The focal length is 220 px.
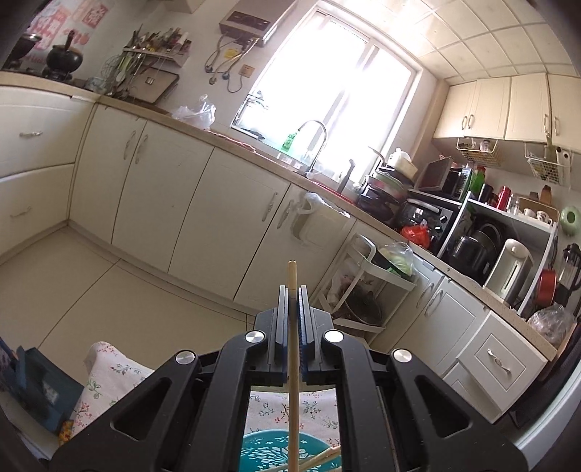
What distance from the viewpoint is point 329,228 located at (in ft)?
3.036

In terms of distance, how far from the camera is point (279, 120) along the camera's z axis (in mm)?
1407

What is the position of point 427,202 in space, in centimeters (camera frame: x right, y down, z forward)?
(96.0, -23.1, 132.1)

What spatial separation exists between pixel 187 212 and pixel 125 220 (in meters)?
0.362

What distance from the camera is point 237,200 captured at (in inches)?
37.86

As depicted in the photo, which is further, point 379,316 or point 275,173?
point 379,316

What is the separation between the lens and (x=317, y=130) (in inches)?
57.31

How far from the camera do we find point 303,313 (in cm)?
10.0

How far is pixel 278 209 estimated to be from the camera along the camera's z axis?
0.999 metres

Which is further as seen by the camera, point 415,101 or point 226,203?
point 415,101

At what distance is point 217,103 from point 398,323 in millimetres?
1714

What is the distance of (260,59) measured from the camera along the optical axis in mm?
1182

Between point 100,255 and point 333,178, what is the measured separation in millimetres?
1602

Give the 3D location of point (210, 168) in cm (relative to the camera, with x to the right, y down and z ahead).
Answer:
(-34.1, -29.3, 89.9)

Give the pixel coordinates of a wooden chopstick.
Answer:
(293, 348)

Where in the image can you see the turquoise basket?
(261, 451)

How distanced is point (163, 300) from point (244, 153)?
0.794 meters

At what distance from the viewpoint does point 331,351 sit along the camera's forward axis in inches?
3.01

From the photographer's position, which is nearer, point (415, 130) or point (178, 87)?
point (178, 87)
